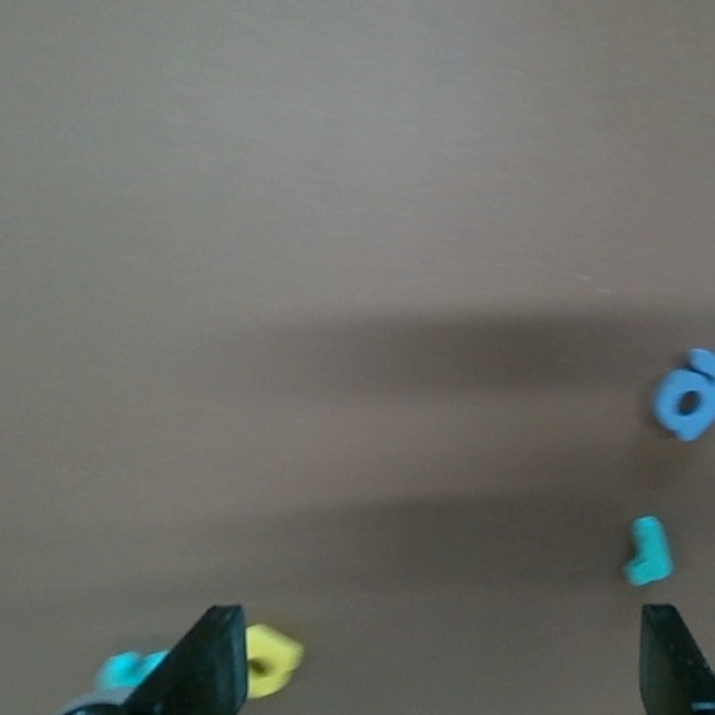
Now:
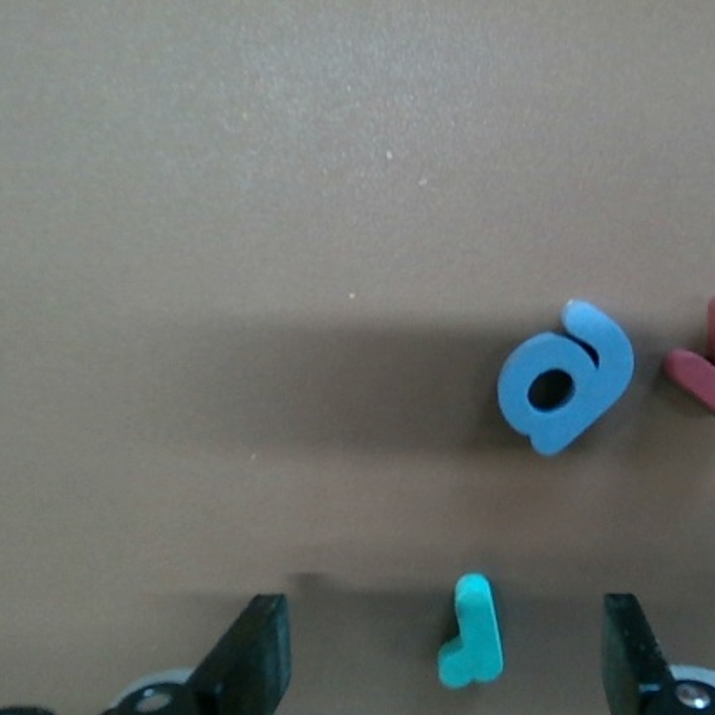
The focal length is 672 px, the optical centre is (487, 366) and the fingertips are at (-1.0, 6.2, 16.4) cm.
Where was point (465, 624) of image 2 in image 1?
[644, 546]
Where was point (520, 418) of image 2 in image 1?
[670, 421]
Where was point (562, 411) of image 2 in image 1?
[695, 415]
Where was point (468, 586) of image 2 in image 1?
[644, 524]
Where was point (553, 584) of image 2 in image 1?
[696, 518]
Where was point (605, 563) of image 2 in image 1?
out of view
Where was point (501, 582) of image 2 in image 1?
[666, 519]
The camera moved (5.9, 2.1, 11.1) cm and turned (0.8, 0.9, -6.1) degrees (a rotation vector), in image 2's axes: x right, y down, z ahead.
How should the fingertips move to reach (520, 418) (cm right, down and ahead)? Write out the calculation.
Same point in image 1: (670, 421)
Lens distortion: small
With the camera's turn undone = (670, 421) rotated by (-0.8, -0.9, 6.1) degrees = (652, 449)
Disparity in x = 652 - 520 = 132 px
Pixels from centre = 652 - 487 = 165 px
Depth = (focal length × move right - pixels from centre × move ahead) / disparity = (672 × 5.9 - 165 × 11.1) / 132 = (3964.8 - 1831.5) / 132 = 2133.3 / 132 = 16.2 cm
Right of the camera = (x - centre x) × depth / focal length = (520 - 487) × 16.2 / 672 = 0.8 cm
Down from the camera = (y - centre y) × depth / focal length = (418 - 366) × 16.2 / 672 = 1.3 cm
From the fingertips = (right, down, depth) - fingertips = (0.8, 1.3, 16.2) - (-1.0, 6.2, 16.4) = (1.8, -4.9, -0.2) cm
Would closing now pinch that exact spot? no
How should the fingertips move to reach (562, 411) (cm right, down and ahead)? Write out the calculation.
Same point in image 1: (695, 415)
Lens distortion: small
With the camera's turn undone = (695, 415) rotated by (-0.8, -0.9, 6.1) degrees = (677, 445)
Disparity in x = 677 - 562 = 115 px
Pixels from centre = 677 - 487 = 190 px
Depth = (focal length × move right - pixels from centre × move ahead) / disparity = (672 × 5.9 - 190 × 11.1) / 115 = (3964.8 - 2109) / 115 = 1855.8 / 115 = 16.1 cm
Right of the camera = (x - centre x) × depth / focal length = (562 - 487) × 16.1 / 672 = 1.8 cm
Down from the camera = (y - centre y) × depth / focal length = (411 - 366) × 16.1 / 672 = 1.1 cm
From the fingertips = (right, down, depth) - fingertips = (1.8, 1.1, 16.1) - (-1.0, 6.2, 16.4) = (2.8, -5.1, -0.3) cm
Would closing now pinch that exact spot? no
